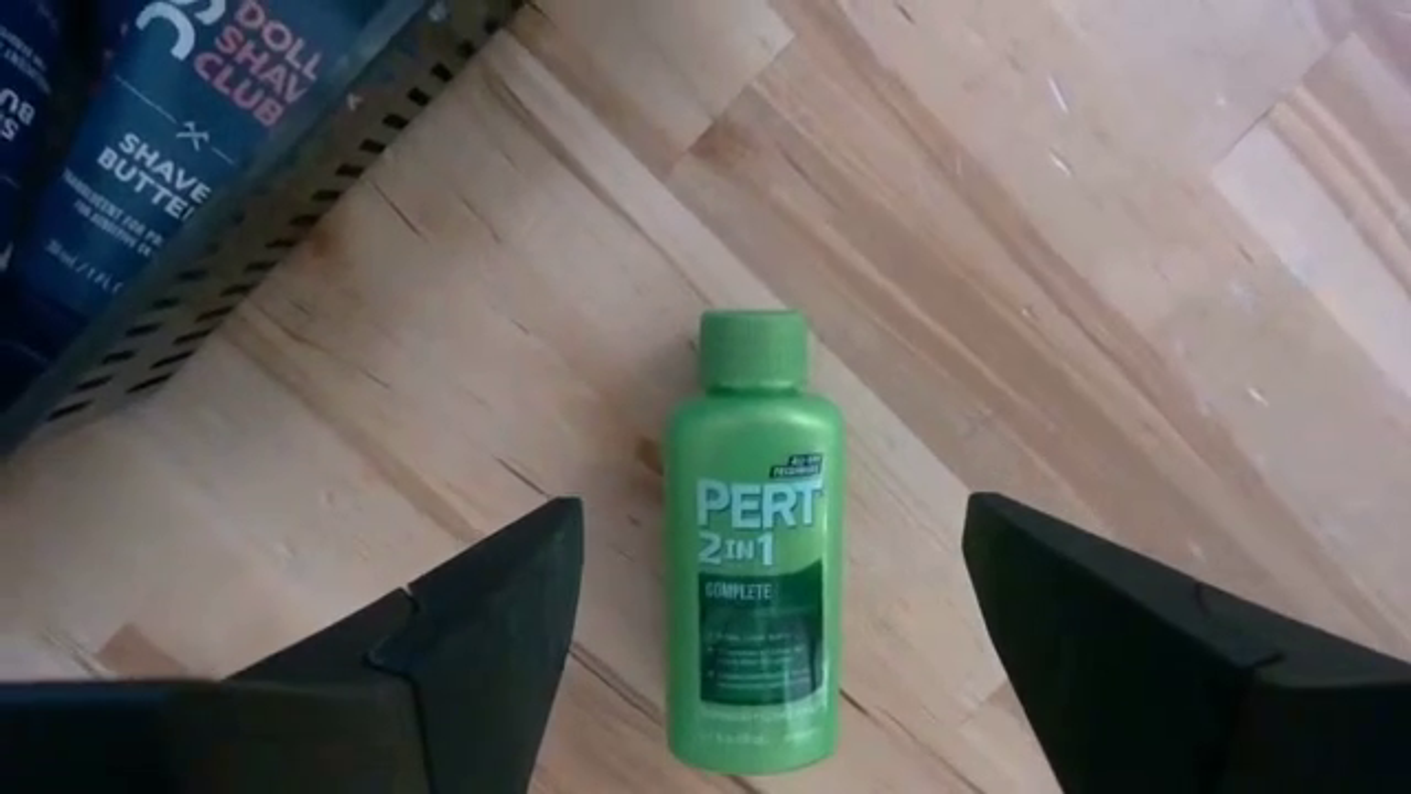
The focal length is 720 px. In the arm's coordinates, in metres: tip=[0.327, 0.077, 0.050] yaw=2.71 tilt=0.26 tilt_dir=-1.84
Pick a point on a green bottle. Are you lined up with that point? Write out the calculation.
Green bottle: at (752, 548)
Where the gripper would land: (779, 474)
Offset right in the image ≈ -0.005 m
Offset up in the image ≈ -0.016 m
Image right, in the arm's axes = (cos(yaw), sin(yaw)) = (cos(2.71), sin(2.71)) = (-0.908, 0.418)
Image up, in the arm's axes = (-sin(yaw), cos(yaw)) = (-0.418, -0.908)
Move = offset right × image right + offset up × image up = -0.005 × (-0.908, 0.418) + (-0.016) × (-0.418, -0.908) = (0.011, 0.012) m
Goal = tip + move = (0.327, 0.077) + (0.011, 0.012) = (0.338, 0.089) m
Length of the move = √(0.011² + 0.012²) = 0.016 m
Lined up (within 0.02 m)? 0.016 < 0.02, so yes
